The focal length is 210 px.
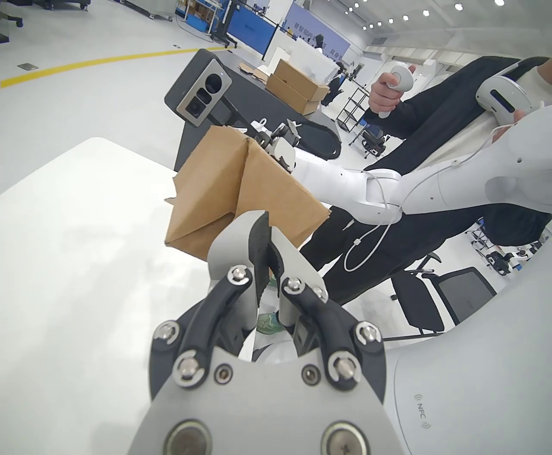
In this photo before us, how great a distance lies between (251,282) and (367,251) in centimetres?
66.0

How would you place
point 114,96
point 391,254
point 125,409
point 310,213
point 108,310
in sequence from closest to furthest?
point 310,213, point 125,409, point 108,310, point 391,254, point 114,96

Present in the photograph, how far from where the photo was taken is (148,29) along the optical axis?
3201 millimetres

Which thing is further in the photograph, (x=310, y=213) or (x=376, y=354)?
(x=310, y=213)

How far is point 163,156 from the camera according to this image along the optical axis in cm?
162.9

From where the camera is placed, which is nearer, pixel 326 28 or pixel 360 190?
pixel 360 190

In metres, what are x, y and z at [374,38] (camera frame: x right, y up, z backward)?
(2.987, 5.468, -5.474)

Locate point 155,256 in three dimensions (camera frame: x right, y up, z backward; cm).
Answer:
(-25.3, -5.9, -45.2)

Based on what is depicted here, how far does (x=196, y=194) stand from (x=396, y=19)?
8.039 meters

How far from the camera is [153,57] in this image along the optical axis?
2648 mm

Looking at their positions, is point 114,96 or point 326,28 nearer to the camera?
point 114,96

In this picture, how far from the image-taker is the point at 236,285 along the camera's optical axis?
0.272 feet

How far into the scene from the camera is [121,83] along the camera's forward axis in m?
1.942

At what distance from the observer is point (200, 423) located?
0.157ft

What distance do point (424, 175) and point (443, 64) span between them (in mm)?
6522

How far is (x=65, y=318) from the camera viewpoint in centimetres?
31.5

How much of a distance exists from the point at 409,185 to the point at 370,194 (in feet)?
0.221

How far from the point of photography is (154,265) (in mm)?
440

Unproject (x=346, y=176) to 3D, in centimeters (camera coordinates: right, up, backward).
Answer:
(14.3, 9.8, -37.9)

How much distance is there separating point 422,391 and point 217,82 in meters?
0.440

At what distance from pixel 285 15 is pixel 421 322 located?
7131 mm

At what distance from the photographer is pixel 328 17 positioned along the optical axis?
5204mm

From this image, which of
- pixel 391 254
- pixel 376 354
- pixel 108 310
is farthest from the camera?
pixel 391 254
